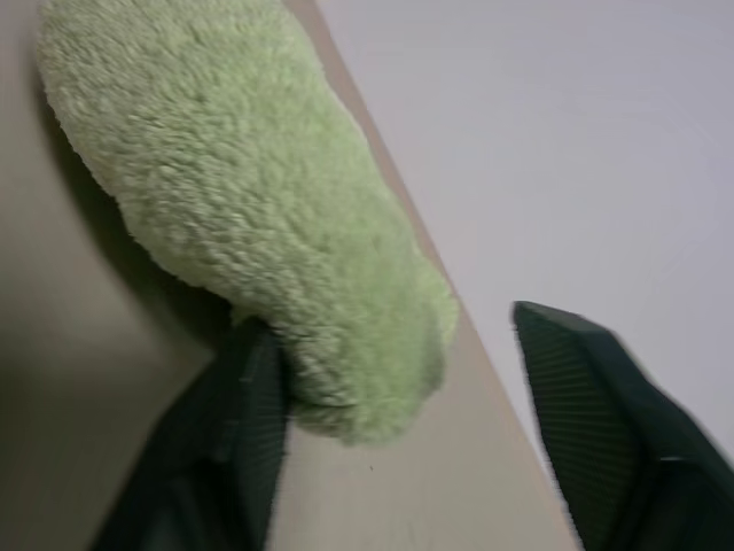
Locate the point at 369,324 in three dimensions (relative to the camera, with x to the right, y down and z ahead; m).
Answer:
(0.000, 0.009, 0.086)

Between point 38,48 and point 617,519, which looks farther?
point 38,48

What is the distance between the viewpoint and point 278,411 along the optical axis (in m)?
0.079

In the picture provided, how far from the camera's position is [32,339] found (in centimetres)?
8.4

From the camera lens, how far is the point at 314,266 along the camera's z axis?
3.25 inches

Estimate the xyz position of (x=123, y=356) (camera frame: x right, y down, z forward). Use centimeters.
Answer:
(-5.2, 1.7, 9.5)

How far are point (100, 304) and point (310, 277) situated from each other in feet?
0.157

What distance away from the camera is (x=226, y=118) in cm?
8.6

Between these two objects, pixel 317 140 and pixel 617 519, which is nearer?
pixel 617 519

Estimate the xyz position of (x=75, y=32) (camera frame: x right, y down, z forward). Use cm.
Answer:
(-6.2, -5.2, 9.5)

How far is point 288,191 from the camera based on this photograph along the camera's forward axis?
0.281 ft

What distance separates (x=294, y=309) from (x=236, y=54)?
5.6 cm

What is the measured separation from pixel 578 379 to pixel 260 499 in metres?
0.056

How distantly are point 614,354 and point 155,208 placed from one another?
0.288 ft

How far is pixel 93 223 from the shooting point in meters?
0.097

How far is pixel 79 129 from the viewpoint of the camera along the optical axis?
9.4 centimetres

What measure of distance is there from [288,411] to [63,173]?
0.229 feet

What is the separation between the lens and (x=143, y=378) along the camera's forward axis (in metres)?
0.096

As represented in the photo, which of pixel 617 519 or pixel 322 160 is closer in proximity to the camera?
pixel 617 519

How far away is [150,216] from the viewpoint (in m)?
0.090

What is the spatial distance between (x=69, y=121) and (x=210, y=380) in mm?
66
